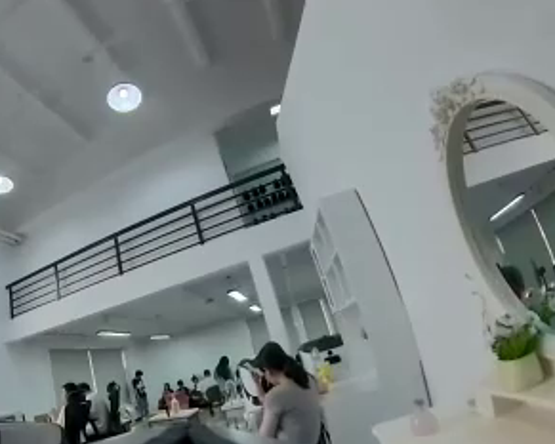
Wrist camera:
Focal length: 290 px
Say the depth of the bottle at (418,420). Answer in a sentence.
Seen from the camera, the bottle at (418,420) lies at a depth of 0.75 m.
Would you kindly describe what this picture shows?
A tilted view of a bright, white, high-ceilinged room with a railed upper level, people gathered below, and a mirror and potted plant on the right.
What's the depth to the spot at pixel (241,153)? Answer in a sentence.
The range from the camera to the spot at pixel (241,153) is 5.70 m.
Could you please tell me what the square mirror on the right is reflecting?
The mirror is rounded, not square; it reflects a railing and lights.
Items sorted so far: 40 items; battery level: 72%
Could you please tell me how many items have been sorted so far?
40 items
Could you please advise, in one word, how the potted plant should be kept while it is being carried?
Upright
